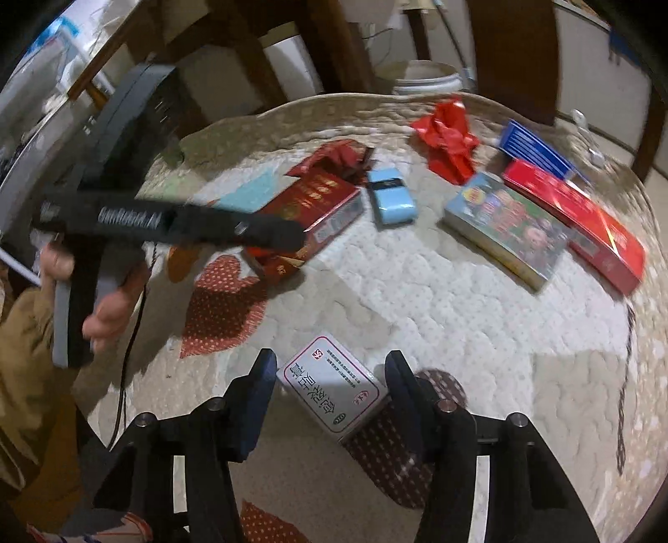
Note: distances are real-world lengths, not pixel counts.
* **the spot at pixel (277, 131) to the spot at pixel (157, 376) dist:** 30 cm
* **sensor-to-spot at pixel (353, 248) distance:** 18 cm
* **lens-to-spot at pixel (361, 176) distance:** 21 cm
* **estimated depth of the spot at pixel (366, 270):** 17 cm
* **direct distance the spot at pixel (353, 248)–the spot at pixel (361, 176):** 8 cm
* **the spot at pixel (360, 353) distance to camera:** 15 cm
* **Distance (the spot at pixel (198, 133), the spot at pixel (366, 270)):** 36 cm
